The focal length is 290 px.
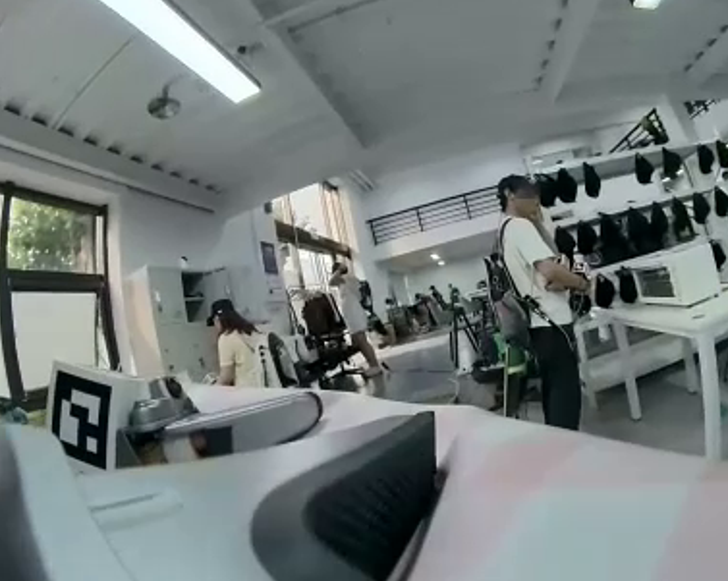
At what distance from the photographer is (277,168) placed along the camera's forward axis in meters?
3.169

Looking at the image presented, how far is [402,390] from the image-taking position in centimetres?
304.0

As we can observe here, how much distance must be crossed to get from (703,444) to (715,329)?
793 mm

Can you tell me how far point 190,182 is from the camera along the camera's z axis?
3.076m

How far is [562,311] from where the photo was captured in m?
1.186

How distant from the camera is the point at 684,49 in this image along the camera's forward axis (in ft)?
3.723

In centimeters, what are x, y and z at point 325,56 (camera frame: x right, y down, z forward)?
(-36.6, -160.0, 176.4)

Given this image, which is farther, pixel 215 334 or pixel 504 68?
pixel 215 334

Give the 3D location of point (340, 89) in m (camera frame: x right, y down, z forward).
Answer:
(-0.267, -1.591, 2.125)

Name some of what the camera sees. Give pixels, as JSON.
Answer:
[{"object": "tablecloth", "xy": [725, 547]}]

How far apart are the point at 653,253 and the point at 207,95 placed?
11.708 ft

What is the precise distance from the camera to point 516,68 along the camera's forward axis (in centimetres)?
189.3

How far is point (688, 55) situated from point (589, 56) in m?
1.259

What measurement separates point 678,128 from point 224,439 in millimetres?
3907

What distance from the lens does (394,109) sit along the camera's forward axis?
2.449 m

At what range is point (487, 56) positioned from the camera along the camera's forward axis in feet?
5.842

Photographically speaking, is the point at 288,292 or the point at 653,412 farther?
the point at 288,292

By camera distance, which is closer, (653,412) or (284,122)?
(653,412)
